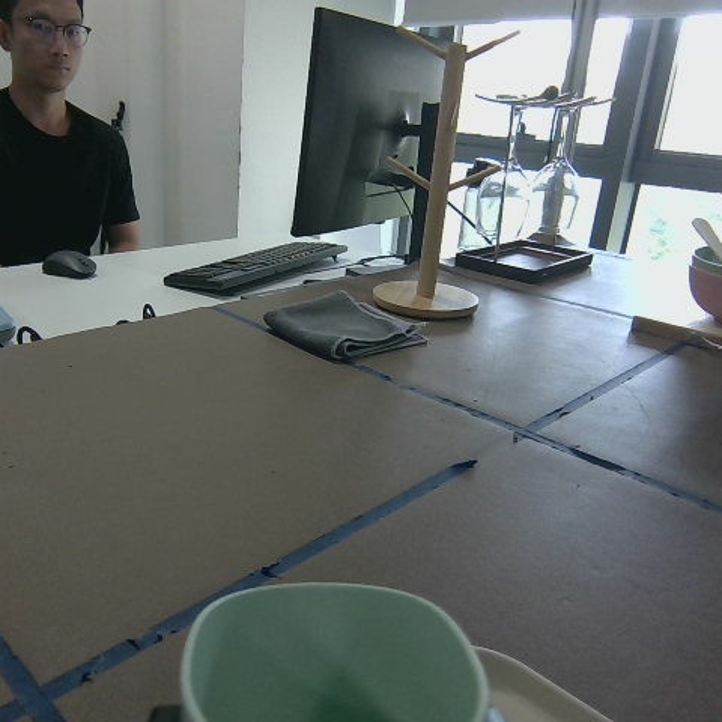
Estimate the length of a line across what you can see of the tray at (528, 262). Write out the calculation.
Actual size ≈ 17.6 cm
Edge pixels: (468, 251), (581, 270)
Apparent size = sqrt((581 - 468)^2 + (270 - 251)^2) = 115 px
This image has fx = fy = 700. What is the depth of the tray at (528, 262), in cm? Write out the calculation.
Distance from the camera = focal length * actual size / apparent size = 700 * 17.6 / 115 = 107.1 cm
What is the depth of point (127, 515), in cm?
41.1
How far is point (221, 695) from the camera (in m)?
0.165
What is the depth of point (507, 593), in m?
0.360
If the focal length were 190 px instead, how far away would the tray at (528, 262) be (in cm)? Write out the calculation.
Distance from the camera = focal length * actual size / apparent size = 190 * 17.6 / 115 = 29.1 cm
